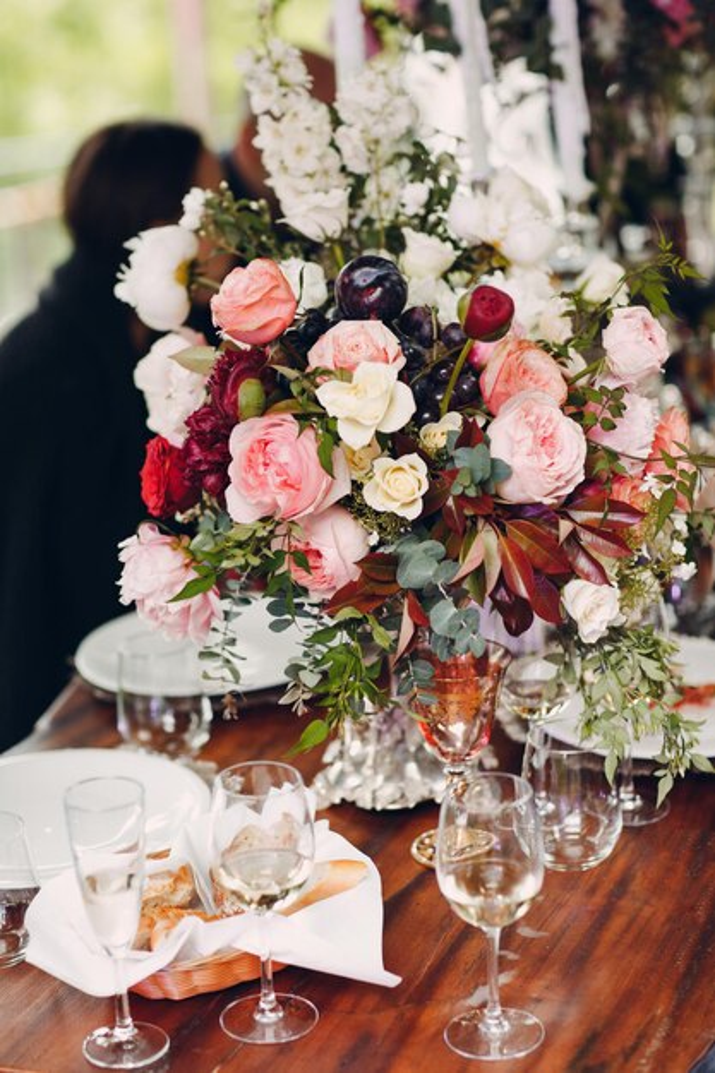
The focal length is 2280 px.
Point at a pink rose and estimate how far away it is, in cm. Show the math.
Location: (280, 470)
Edge pixels: (232, 460), (348, 487)
Apparent size = √((348 − 232)² + (487 − 460)²) = 119 px
Actual size ≈ 9.2 cm
Distance = focal length × actual size ÷ apparent size = 2280 × 9.2 ÷ 119 = 176.3 cm
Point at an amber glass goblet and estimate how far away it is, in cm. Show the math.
Location: (456, 717)
Edge pixels: (420, 863), (487, 641)
Apparent size = √((487 − 420)² + (863 − 641)²) = 232 px
Actual size ≈ 19.1 cm
Distance = focal length × actual size ÷ apparent size = 2280 × 19.1 ÷ 232 = 187.7 cm
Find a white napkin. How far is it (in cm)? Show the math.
Location: (287, 936)
Edge pixels: (30, 940), (379, 923)
Apparent size = √((379 − 30)² + (940 − 923)²) = 349 px
Actual size ≈ 26.7 cm
Distance = focal length × actual size ÷ apparent size = 2280 × 26.7 ÷ 349 = 174.4 cm
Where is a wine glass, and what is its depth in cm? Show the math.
Location: (114, 902)
Edge pixels: (100, 779), (127, 1067)
Apparent size = √((127 − 100)² + (1067 − 779)²) = 289 px
Actual size ≈ 20.6 cm
Distance = focal length × actual size ÷ apparent size = 2280 × 20.6 ÷ 289 = 162.5 cm
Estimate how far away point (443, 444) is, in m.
1.789
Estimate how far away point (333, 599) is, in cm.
179.4
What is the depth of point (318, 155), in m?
2.078
